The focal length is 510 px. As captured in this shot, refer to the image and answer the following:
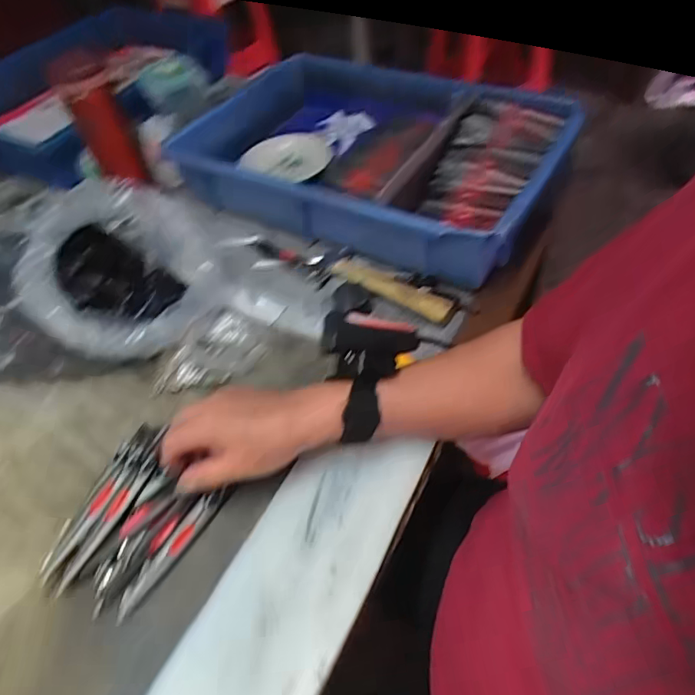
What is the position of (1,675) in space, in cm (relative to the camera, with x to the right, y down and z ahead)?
(-22.9, 21.7, 34.0)

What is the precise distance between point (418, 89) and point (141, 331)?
57.0 cm

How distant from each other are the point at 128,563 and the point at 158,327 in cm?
20.1

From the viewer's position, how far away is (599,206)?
1587 mm

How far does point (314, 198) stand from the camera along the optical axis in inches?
22.15

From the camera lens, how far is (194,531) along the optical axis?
1.280ft

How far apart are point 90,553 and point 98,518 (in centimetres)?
2.5

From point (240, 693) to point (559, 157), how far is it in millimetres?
543

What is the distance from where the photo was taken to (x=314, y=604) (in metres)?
0.345

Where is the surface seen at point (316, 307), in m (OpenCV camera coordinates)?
(-0.032, -0.041, 0.533)

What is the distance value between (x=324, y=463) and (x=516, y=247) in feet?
0.965

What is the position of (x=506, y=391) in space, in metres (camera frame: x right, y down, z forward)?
(0.119, 0.033, 0.385)

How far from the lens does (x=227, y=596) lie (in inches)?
13.71

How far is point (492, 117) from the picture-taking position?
0.616 m

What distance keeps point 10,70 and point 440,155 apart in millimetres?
758

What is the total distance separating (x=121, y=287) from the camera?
1.734 feet

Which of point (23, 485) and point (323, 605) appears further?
point (23, 485)

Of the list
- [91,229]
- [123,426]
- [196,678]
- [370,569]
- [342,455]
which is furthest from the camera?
[91,229]

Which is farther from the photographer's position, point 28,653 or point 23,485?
point 23,485

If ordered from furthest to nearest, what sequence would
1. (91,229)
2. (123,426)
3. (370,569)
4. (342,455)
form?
(91,229), (123,426), (342,455), (370,569)

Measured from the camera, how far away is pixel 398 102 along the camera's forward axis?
759mm

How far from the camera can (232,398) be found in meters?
0.373

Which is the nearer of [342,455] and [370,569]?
[370,569]
